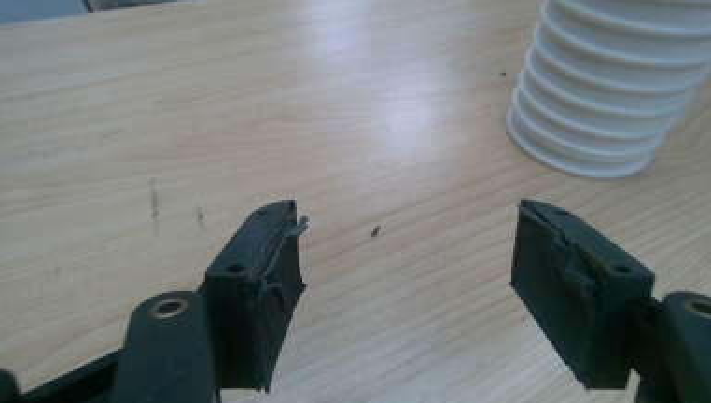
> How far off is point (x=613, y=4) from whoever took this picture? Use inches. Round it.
7in
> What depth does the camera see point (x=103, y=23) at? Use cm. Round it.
36cm
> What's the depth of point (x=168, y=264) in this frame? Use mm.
187mm
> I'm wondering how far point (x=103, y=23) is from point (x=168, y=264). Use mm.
292mm
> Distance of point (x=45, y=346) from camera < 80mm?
nope
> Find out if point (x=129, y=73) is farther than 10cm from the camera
yep
